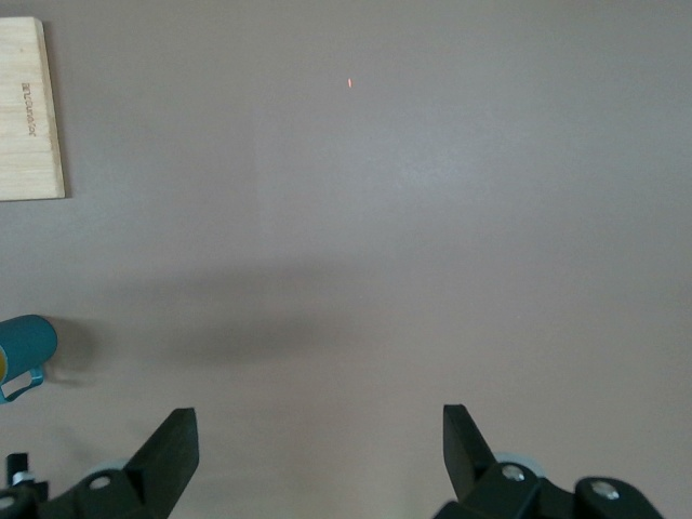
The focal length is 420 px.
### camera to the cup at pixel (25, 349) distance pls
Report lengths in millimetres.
Depth: 560mm.

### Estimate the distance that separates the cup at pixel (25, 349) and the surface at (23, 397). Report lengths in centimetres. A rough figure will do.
approx 13cm

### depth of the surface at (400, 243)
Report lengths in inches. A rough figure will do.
About 24in from the camera.

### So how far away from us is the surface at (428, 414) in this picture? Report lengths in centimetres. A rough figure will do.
About 63cm.

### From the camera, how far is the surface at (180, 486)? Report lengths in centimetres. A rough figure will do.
It's 14cm away.

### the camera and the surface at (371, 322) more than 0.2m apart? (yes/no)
yes

